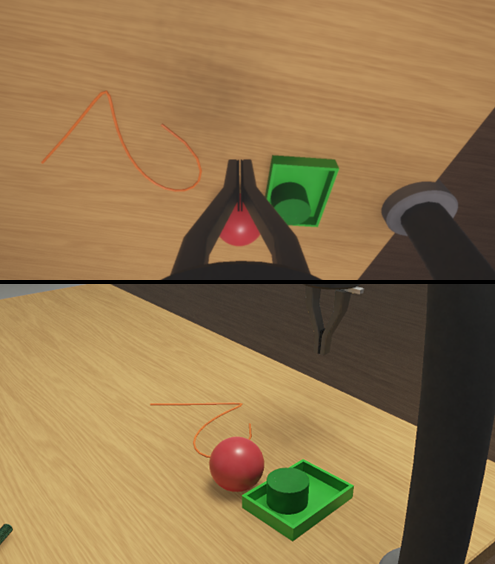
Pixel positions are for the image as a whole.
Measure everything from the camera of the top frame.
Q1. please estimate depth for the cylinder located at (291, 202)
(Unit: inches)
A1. 12.8 inches

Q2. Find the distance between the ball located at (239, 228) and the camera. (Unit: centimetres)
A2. 31.2 centimetres

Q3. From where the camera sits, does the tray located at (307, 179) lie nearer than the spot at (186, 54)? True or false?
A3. false

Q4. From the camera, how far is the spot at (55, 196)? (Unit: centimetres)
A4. 36.9 centimetres

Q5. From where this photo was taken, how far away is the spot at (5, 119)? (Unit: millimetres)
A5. 301 millimetres

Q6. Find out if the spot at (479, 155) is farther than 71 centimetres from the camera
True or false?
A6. true

